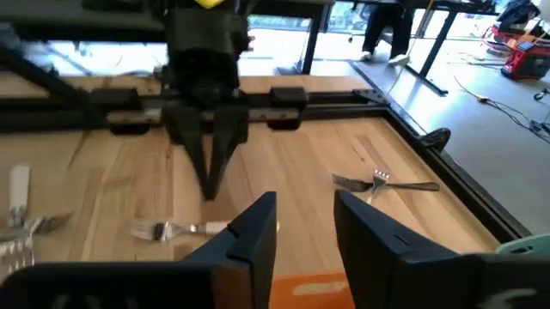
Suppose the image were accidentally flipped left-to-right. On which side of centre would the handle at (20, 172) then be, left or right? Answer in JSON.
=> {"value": "right"}
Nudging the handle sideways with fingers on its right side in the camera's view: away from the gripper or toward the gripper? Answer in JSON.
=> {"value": "away from the gripper"}
